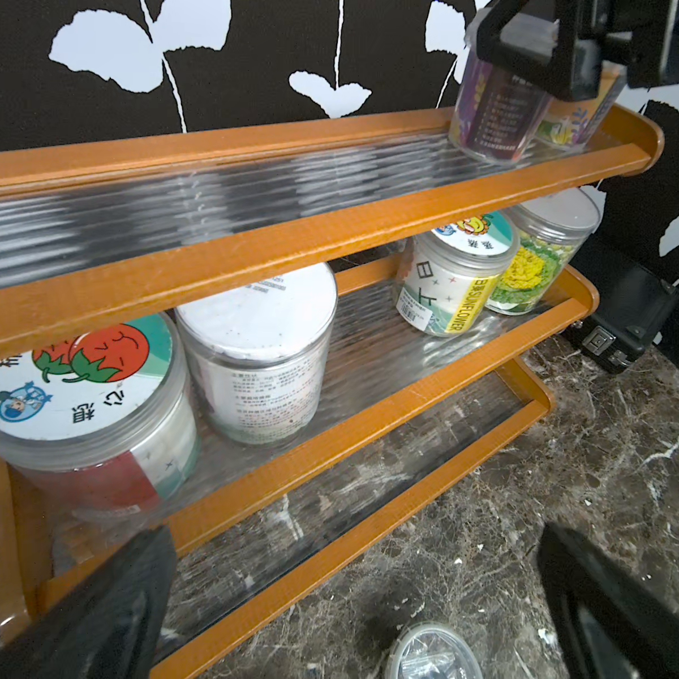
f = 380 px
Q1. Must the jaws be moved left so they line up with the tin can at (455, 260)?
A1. Nope.

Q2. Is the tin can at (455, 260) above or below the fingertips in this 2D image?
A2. In the 2D image, the tin can at (455, 260) is above the fingertips.

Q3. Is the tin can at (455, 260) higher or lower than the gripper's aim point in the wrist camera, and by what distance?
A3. The vertical component of the tin can at (455, 260)'s offset from the gripper axis, in the wrist image, is 0.4 centimetres up.

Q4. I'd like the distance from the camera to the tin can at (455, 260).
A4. The image puts the tin can at (455, 260) at a depth of 28.1 centimetres.

